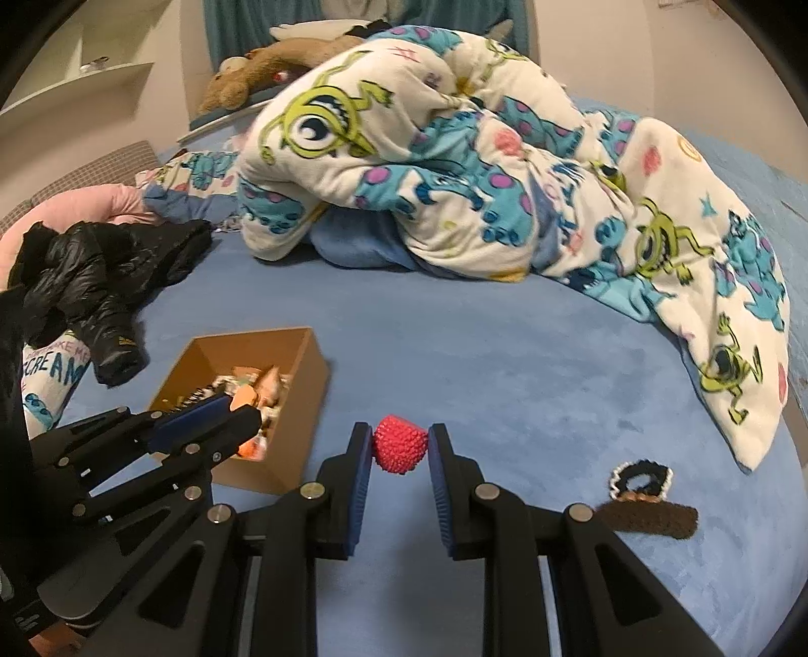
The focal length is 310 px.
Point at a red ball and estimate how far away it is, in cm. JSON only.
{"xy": [399, 443], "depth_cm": 11.7}
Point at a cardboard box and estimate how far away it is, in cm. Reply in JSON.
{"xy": [208, 357], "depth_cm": 40.0}
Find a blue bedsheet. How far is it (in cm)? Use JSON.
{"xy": [545, 384], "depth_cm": 34.7}
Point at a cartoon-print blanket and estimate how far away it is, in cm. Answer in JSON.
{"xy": [447, 131], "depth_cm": 45.8}
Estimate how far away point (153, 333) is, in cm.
54.9
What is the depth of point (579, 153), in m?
0.466
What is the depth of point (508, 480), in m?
0.267
